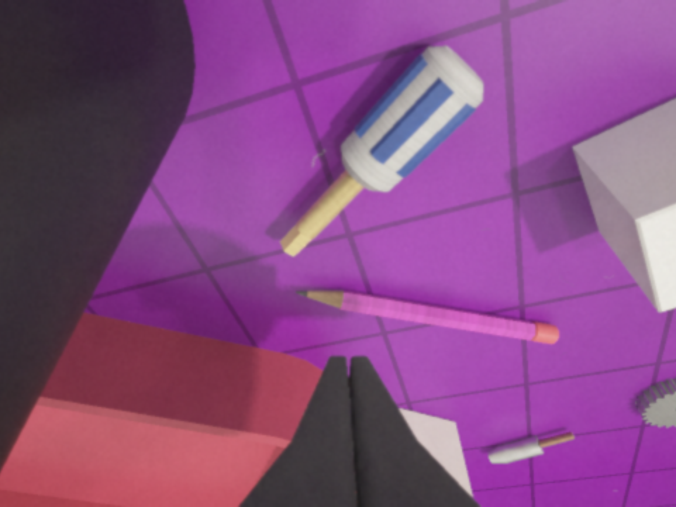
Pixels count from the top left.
Operator: Tell me the distance from the viewpoint to the plug @ (524, 448).
1: 26.1cm
2: 37.6cm
Robot: 1
Operator: Tell me the distance from the viewpoint to the pencil @ (437, 316).
1: 29.7cm
2: 7.7cm
3: 19.0cm
4: 12.1cm
Robot: 3
Operator: Tell me the distance from the viewpoint to the screwdriver @ (396, 135).
1: 2.6cm
2: 12.3cm
3: 5.7cm
4: 26.6cm
Robot: 2
Operator: Tell me the distance from the viewpoint to the surface at (459, 286).
1: 18.9cm
2: 28.4cm
3: 12.6cm
Robot: 1
Operator: Tell me the distance from the viewpoint to the tray @ (162, 395).
1: 61.8cm
2: 40.9cm
3: 17.9cm
4: 27.1cm
Robot: 3
Operator: Tell me the distance from the viewpoint to the surface at (654, 376).
1: 23.2cm
2: 2.3cm
3: 5.0cm
4: 10.7cm
Robot: 1
